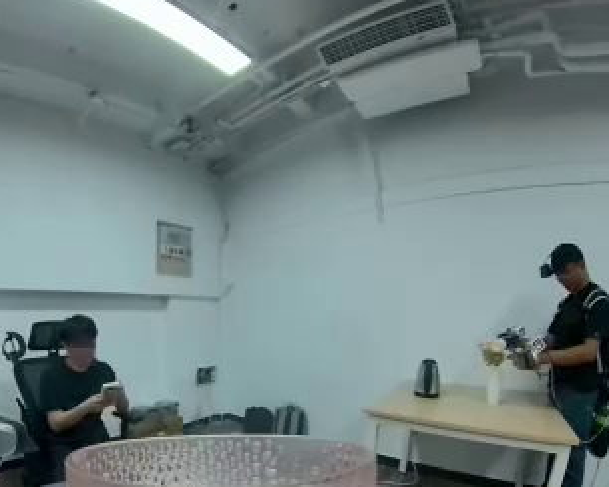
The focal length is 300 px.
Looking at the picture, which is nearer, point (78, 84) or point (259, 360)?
point (78, 84)

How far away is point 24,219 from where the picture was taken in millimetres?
1765

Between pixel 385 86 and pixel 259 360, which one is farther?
pixel 259 360

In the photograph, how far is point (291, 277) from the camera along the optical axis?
2941 mm

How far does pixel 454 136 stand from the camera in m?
2.49

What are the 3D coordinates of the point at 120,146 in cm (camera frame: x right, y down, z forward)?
(-168.4, -104.9, 263.8)

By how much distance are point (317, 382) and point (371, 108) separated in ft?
7.68

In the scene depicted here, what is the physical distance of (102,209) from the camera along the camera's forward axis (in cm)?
235.4

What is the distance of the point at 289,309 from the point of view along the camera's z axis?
9.422ft

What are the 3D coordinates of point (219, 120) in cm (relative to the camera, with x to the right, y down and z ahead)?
(-73.7, -119.5, 284.5)

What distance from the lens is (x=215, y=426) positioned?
8.823ft

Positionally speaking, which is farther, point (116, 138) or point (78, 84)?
point (116, 138)

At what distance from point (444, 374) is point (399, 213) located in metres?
1.29

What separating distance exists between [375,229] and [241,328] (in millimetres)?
1668

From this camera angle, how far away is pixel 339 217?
284.8cm

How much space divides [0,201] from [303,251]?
2625mm

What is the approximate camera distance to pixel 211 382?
3025 mm

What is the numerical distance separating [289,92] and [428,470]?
3.25 m

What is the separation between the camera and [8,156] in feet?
5.71

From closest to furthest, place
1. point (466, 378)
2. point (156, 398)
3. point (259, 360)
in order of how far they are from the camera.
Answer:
point (466, 378), point (156, 398), point (259, 360)

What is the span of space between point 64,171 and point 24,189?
0.39 meters

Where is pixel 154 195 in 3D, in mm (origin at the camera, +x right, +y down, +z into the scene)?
(-1457, -547, 2855)

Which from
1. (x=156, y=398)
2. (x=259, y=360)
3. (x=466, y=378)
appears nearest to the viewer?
(x=466, y=378)
